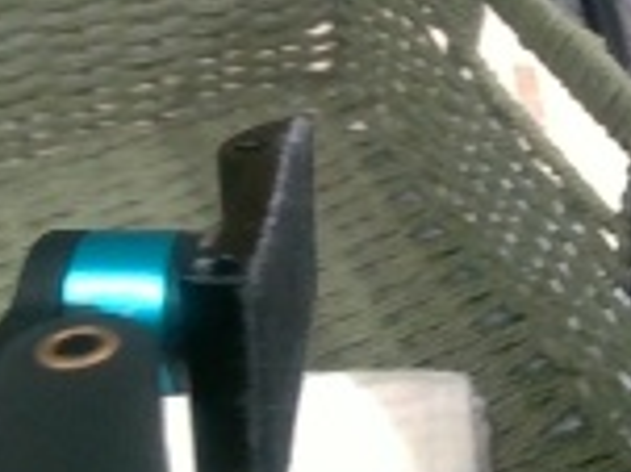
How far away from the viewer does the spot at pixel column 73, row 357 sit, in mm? 72 millimetres.
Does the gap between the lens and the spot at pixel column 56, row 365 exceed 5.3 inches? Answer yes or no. No.
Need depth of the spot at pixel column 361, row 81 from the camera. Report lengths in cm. The camera is 36 centimetres from the spot at pixel column 361, row 81.
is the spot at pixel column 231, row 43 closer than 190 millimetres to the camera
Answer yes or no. No.
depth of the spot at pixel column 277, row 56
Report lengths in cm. I'd say 37 centimetres.
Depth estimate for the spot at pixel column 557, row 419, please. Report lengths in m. Roughly 0.29 metres from the viewpoint.
